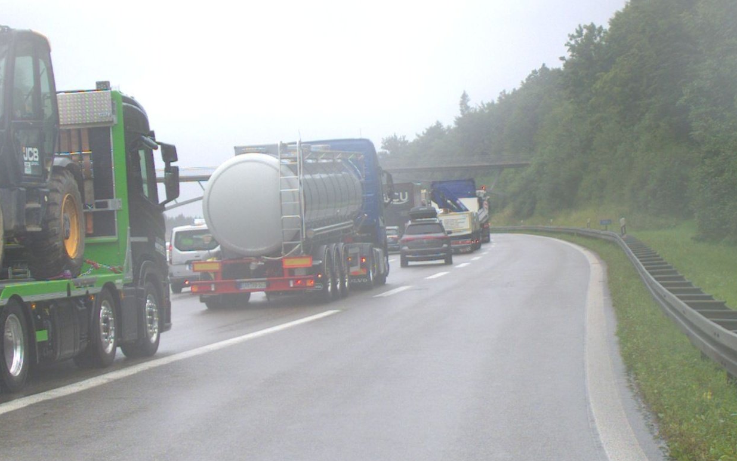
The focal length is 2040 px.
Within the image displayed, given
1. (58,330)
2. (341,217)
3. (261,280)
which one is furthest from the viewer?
(341,217)

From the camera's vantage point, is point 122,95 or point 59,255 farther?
point 122,95

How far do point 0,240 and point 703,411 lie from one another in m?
7.52

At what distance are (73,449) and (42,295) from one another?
20.1 feet

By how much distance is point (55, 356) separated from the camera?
20420 millimetres

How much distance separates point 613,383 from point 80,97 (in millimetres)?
7453

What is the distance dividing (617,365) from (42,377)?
243 inches

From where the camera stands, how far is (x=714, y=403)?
15016 millimetres

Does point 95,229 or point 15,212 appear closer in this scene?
point 15,212

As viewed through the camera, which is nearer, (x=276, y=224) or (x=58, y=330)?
(x=58, y=330)

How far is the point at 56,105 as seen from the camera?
68.1ft

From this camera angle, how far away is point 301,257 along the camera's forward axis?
3889 cm

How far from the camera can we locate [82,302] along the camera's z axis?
68.9ft

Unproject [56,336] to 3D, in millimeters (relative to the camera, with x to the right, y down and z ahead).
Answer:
(-3115, 1051, 20303)

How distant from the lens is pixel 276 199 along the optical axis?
3927cm

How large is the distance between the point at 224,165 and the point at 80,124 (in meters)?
15.8

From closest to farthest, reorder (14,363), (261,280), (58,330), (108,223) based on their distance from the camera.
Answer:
(14,363)
(58,330)
(108,223)
(261,280)

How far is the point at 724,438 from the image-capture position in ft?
42.4

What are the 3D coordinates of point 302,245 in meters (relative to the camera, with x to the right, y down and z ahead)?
(-1.27, 0.28, 39.39)

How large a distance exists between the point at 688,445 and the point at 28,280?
7900 mm

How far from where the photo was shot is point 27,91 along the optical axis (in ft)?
68.8

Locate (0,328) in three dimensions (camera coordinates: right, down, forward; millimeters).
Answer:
(-3299, 867, 18220)

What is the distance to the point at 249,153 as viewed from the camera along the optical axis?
3952cm
